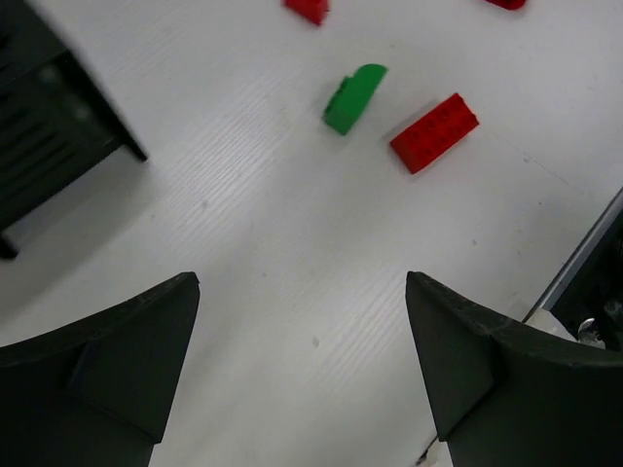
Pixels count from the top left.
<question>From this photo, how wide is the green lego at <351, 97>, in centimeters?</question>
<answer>2.3 cm</answer>
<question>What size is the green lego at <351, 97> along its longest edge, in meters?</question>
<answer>0.051 m</answer>
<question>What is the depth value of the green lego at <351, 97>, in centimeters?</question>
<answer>26.1 cm</answer>
